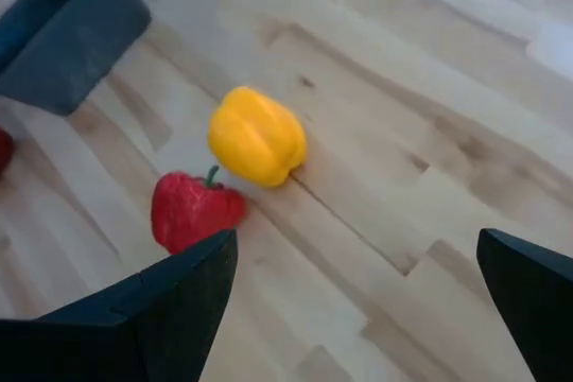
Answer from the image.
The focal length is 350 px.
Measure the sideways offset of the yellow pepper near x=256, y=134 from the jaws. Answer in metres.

Around 0.072 m to the left.

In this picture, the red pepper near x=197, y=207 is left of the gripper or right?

Easy: left.

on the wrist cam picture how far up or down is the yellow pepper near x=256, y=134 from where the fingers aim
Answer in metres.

The yellow pepper near x=256, y=134 is 0.002 m up.

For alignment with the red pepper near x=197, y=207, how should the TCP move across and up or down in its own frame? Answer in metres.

It's 0.121 m to the left and 0.054 m down in the gripper's frame.

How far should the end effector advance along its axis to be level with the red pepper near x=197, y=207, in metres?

0.162 m more.

